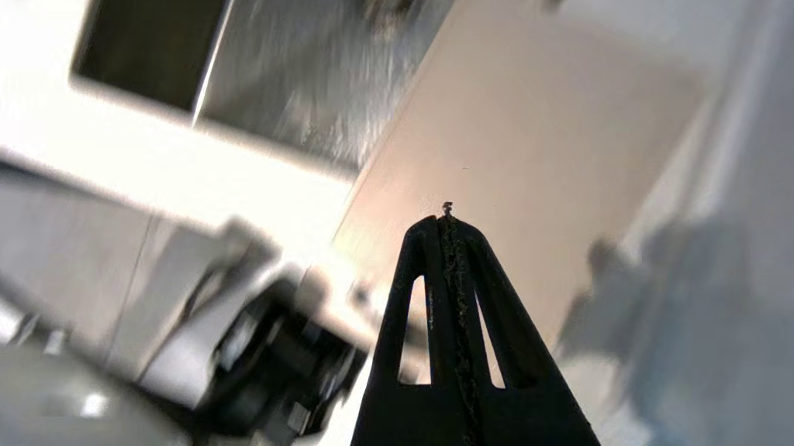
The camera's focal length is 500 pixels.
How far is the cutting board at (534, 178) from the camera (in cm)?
47.1
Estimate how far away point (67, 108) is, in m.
0.576
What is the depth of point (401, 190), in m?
0.499
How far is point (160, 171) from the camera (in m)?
0.556
